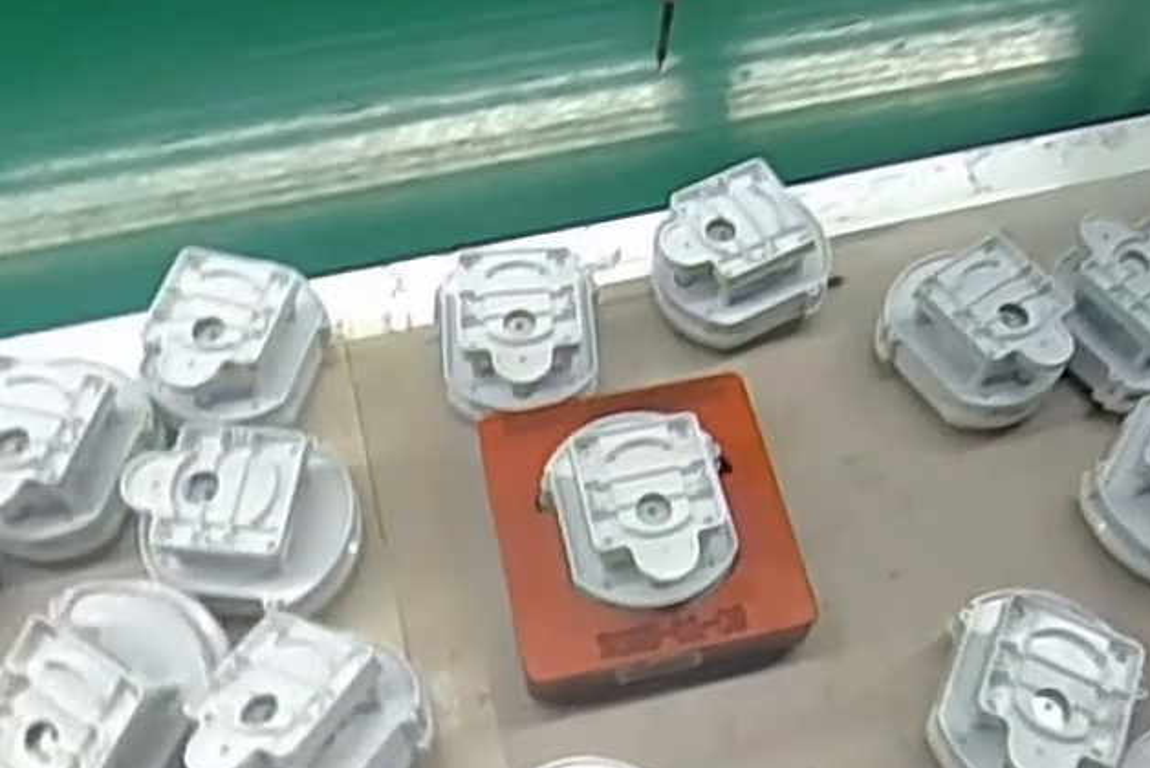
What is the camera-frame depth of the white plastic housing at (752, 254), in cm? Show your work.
Edge pixels: (653, 294), (817, 220)
Real span across the view ≈ 7.1 cm
Apparent span = √((817 − 653)² + (294 − 220)²) = 180 px
Focal length ≈ 1250 px
Depth = focal length × real span / apparent span = 1250 × 7.1 / 180 = 49.3 cm
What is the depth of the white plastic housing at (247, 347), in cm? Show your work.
Edge pixels: (140, 336), (329, 336)
Real span across the view ≈ 7.0 cm
Apparent span = 329 − 140 = 189 px
Depth = focal length × real span / apparent span = 1250 × 7.0 / 189 = 46.3 cm
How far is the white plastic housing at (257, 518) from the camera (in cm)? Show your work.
Edge pixels: (122, 498), (359, 498)
Real span across the view ≈ 8.1 cm
Apparent span = 359 − 122 = 237 px
Depth = focal length × real span / apparent span = 1250 × 8.1 / 237 = 42.7 cm
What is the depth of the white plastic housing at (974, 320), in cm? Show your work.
Edge pixels: (903, 271), (1044, 400)
Real span across the view ≈ 7.4 cm
Apparent span = √((1044 − 903)² + (400 − 271)²) = 191 px
Depth = focal length × real span / apparent span = 1250 × 7.4 / 191 = 48.4 cm
